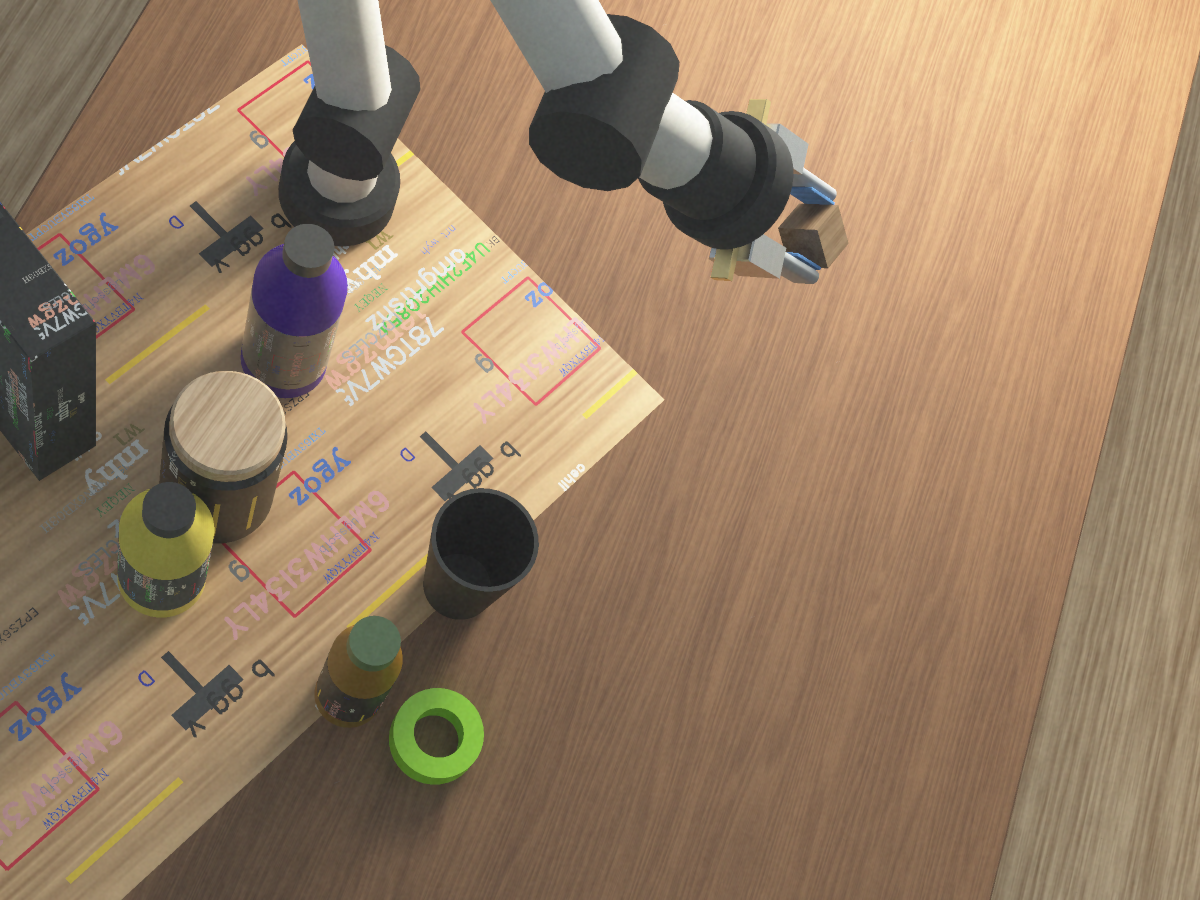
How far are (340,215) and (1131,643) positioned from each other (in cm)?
141.3

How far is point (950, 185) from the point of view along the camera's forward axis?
56.31 inches

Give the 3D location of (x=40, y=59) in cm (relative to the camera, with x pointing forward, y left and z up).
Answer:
(221.4, 68.8, 48.0)

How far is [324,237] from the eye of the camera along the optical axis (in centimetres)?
108.9

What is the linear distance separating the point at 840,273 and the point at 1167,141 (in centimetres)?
34.4

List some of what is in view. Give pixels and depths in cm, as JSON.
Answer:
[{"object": "cup", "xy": [477, 551], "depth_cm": 119.4}]

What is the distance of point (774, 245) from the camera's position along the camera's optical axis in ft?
3.542

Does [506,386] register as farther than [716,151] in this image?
Yes

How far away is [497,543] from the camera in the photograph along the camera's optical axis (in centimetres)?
117.3

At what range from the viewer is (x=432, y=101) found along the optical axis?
4.388ft

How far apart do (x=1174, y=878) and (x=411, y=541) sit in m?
1.357

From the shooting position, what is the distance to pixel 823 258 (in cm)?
113.1

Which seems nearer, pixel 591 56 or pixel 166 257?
pixel 591 56

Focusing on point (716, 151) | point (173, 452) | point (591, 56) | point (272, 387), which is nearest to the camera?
point (591, 56)

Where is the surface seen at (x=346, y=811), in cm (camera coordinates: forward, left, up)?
(112.2, 15.8, -22.6)

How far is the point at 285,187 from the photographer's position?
124.3 cm

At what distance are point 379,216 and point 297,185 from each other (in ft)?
0.196

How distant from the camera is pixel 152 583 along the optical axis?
1078mm
